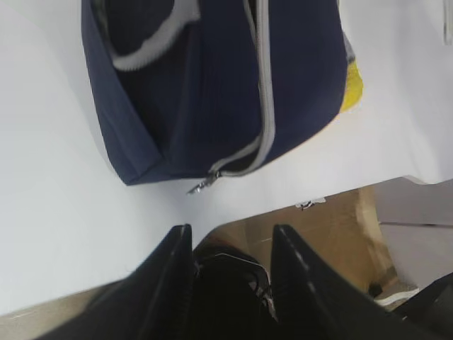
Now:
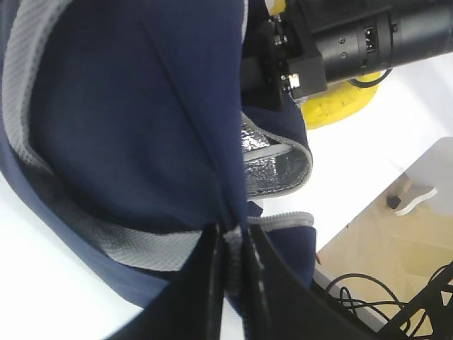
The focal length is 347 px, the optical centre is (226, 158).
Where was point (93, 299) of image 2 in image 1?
[98, 134]
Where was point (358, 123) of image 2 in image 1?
[345, 125]
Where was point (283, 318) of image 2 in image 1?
on the gripper
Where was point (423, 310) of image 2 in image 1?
out of view
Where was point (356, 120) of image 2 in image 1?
[344, 122]
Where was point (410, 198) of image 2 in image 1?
[399, 293]
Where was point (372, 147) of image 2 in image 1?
[351, 149]
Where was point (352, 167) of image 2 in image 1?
[328, 155]
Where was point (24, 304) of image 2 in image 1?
[53, 111]
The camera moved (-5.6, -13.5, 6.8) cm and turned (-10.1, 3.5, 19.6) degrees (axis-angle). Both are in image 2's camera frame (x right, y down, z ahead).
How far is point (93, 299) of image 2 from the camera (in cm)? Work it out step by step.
Same point in image 1: (98, 134)
Lens distortion: small
Without the rotation = (98, 134) rotated by (10.1, -3.5, -19.6) degrees = (60, 122)
Shift in y = 122 - 299 = -177 px
Pixels from centre = 122 - 158 = -36 px
Depth = (focal length × move down - pixels from centre × move ahead) / shift = (347 × (-13.5) - (-36) × 6.8) / (-177) = (-4684.5 - (-244.8)) / (-177) = -4439.7 / (-177) = 25.1 cm
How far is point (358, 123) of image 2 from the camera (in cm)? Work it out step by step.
Same point in image 1: (345, 125)
Lens distortion: small
Without the rotation = (345, 125) rotated by (10.1, -3.5, -19.6) degrees = (298, 28)
Shift in y = 28 - 123 = -95 px
Pixels from centre = 28 - 158 = -130 px
Depth = (focal length × move down - pixels from centre × move ahead) / shift = (347 × (-13.5) - (-130) × 6.8) / (-95) = (-4684.5 - (-884)) / (-95) = -3800.5 / (-95) = 40.0 cm
